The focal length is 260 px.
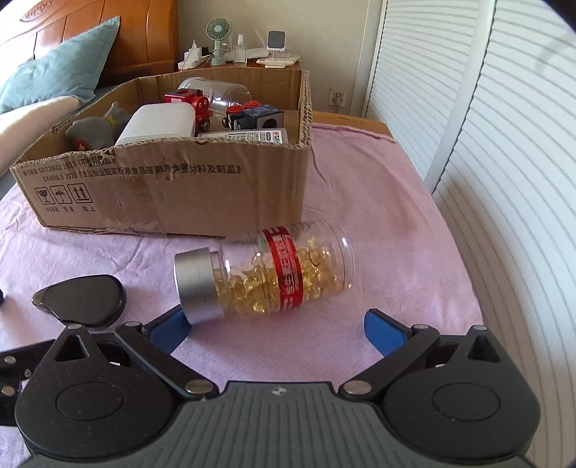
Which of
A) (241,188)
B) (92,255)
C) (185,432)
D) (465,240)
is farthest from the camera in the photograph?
(465,240)

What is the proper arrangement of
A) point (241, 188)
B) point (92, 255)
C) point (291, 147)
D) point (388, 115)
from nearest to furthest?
point (291, 147)
point (241, 188)
point (92, 255)
point (388, 115)

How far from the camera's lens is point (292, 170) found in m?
0.141

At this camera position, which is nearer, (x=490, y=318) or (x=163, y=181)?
(x=163, y=181)

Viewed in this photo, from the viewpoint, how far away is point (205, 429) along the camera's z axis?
4.2 centimetres

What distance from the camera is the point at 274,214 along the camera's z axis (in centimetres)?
16.4

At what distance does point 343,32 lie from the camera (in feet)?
2.882

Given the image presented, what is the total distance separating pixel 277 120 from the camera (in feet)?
0.841

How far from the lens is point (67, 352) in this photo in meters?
0.063

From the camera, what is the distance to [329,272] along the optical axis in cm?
13.4

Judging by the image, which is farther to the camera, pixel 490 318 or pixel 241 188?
pixel 490 318

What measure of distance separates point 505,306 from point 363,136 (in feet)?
1.067

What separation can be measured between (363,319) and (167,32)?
115.8 cm

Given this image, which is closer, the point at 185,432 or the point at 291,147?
the point at 185,432

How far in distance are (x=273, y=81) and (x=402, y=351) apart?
13.77 inches

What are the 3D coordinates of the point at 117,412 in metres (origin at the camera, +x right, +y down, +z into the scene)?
(-0.035, 0.036, 0.042)

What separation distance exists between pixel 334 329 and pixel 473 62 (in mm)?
532

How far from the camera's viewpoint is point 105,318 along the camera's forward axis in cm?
13.1

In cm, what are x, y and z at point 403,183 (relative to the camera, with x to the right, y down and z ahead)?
(12.4, -6.3, 24.1)

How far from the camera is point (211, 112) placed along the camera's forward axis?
0.264 metres

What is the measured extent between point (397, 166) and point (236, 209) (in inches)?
8.01

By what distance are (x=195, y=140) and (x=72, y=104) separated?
3.076 feet

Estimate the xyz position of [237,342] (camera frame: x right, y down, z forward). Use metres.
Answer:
(-0.023, 0.053, 0.142)
